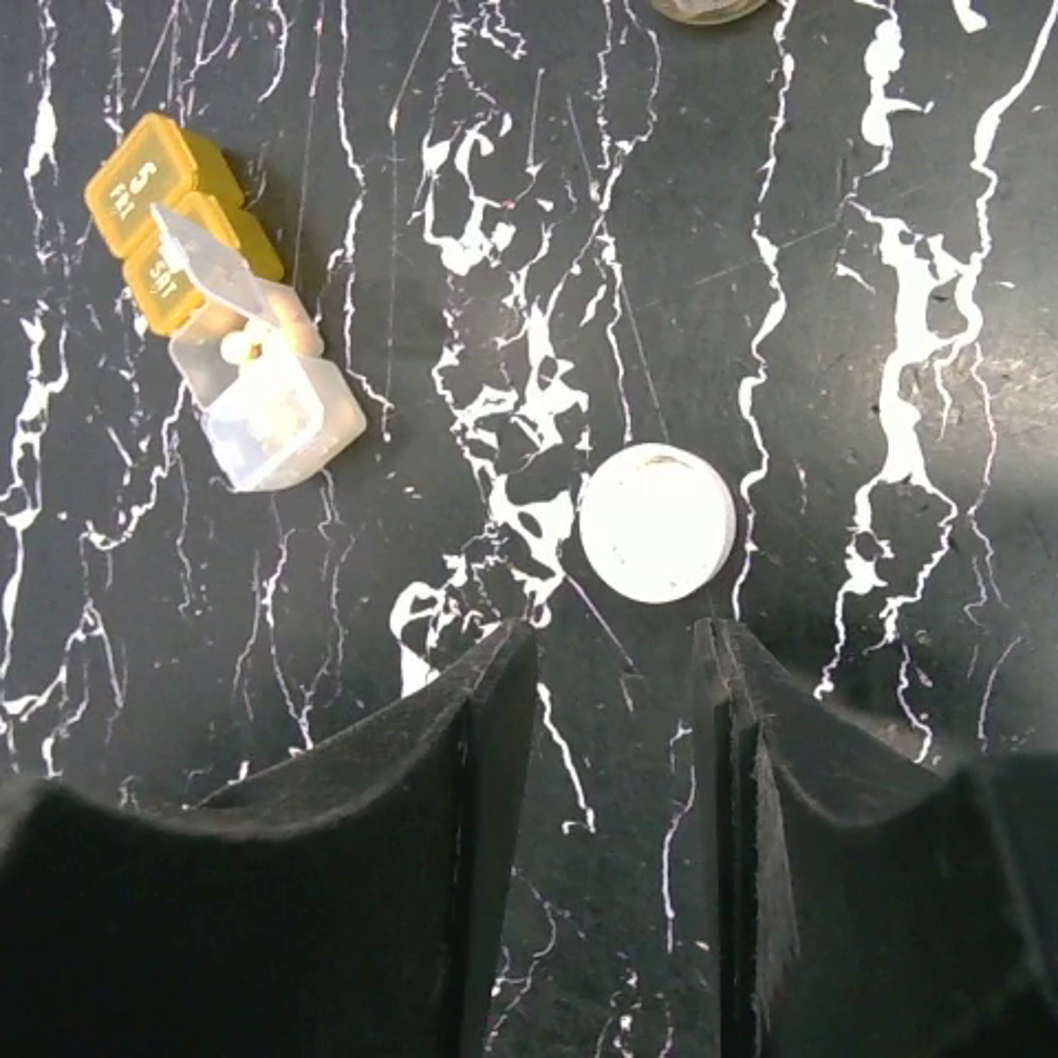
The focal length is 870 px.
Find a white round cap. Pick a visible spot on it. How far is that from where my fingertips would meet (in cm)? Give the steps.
Where the fingertips would meet: pixel (613, 635), depth ≈ 14.9 cm
White round cap: pixel (655, 508), depth ≈ 23.0 cm
Ahead = object depth − fingertip depth = 23.0 − 14.9 = 8.1 cm
Right of the fingertips ≈ 0.7 cm
Down from the fingertips ≈ -2.4 cm
Straight-line distance = √(ahead² + right² + down²) = √(8.1² + 0.7² + (-2.4)²) = 8.5 cm
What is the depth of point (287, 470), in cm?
25.7
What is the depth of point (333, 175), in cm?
26.6
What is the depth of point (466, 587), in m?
0.26
